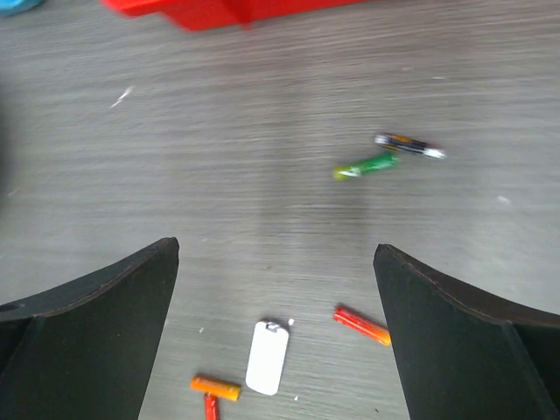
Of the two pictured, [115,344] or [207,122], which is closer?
[115,344]

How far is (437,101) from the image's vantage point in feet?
0.751

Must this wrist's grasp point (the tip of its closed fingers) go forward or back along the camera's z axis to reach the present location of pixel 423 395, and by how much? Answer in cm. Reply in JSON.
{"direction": "back", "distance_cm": 5.0}

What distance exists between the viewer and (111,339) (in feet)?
0.306

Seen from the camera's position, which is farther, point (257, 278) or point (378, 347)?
point (257, 278)

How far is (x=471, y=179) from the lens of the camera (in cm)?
22.6

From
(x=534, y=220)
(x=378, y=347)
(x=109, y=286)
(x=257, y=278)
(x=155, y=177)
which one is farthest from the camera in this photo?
(x=155, y=177)

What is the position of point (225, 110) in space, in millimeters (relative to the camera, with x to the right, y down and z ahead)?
(-45, -79, 273)

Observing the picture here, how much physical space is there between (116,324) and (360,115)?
0.675 ft

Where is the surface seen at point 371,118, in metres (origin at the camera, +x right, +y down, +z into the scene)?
(0.064, -0.064, 0.241)

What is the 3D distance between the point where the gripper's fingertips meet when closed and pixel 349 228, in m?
0.113

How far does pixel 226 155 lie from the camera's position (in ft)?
0.900

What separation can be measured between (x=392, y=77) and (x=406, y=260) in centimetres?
16.4

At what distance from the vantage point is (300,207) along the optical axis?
0.851 feet

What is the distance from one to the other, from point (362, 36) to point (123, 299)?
229 mm

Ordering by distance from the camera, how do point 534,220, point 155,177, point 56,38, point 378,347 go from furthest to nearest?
point 56,38 → point 155,177 → point 378,347 → point 534,220

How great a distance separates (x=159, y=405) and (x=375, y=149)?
0.287 m

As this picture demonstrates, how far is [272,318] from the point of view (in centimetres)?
27.0

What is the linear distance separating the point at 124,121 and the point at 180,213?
98mm

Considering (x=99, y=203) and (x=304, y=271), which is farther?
(x=99, y=203)

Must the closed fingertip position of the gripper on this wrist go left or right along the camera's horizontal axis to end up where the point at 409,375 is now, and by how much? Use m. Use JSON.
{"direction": "right", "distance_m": 0.044}

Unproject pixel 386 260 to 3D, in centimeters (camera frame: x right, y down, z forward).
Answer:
(4.1, 2.0, 13.5)

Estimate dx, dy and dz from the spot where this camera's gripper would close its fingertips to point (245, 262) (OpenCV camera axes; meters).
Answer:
(-0.026, 0.024, 0.125)

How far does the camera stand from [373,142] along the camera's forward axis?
24.2 centimetres

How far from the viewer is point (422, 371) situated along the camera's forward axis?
0.100 metres

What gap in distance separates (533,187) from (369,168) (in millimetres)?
103

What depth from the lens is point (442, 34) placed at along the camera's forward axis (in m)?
0.226
